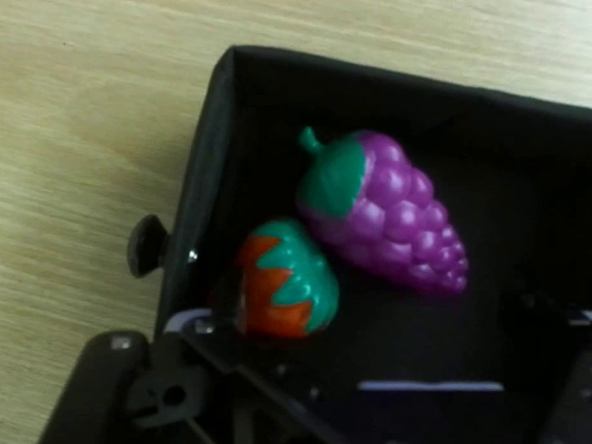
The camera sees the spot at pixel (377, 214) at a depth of 16 centimeters.
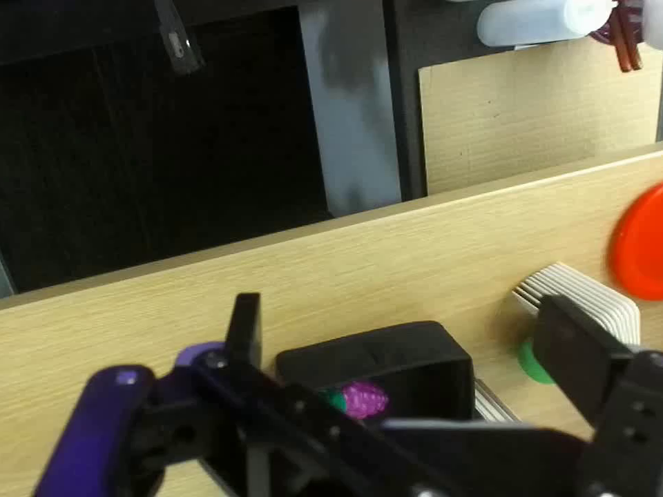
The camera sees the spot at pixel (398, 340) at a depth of 47 centimeters.
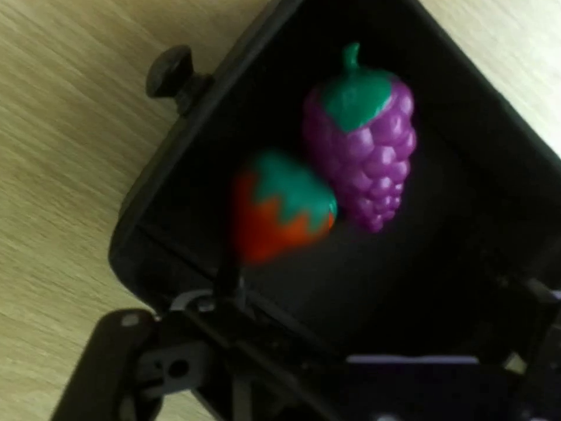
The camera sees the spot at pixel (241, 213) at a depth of 17 centimeters.
